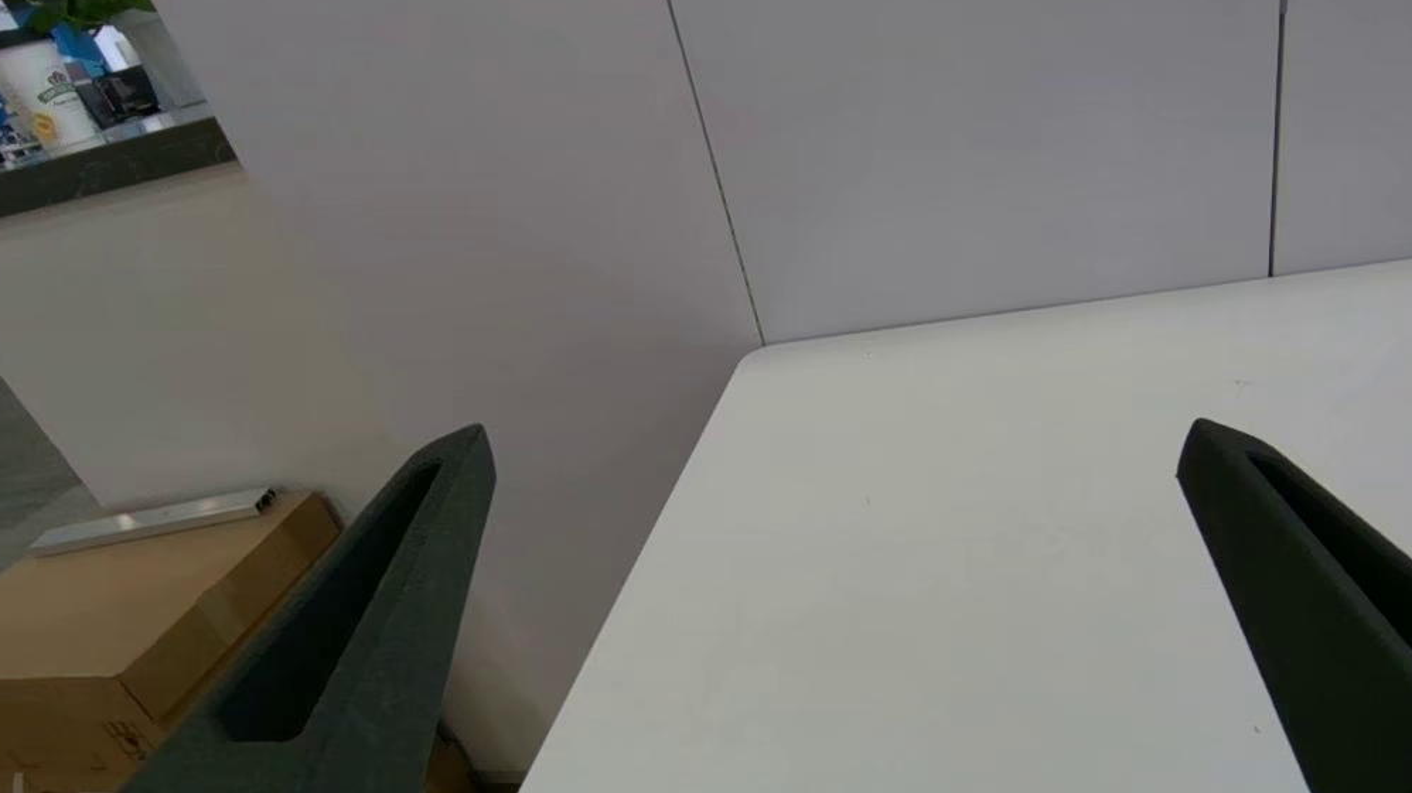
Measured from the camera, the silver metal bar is 109.5 centimeters away.
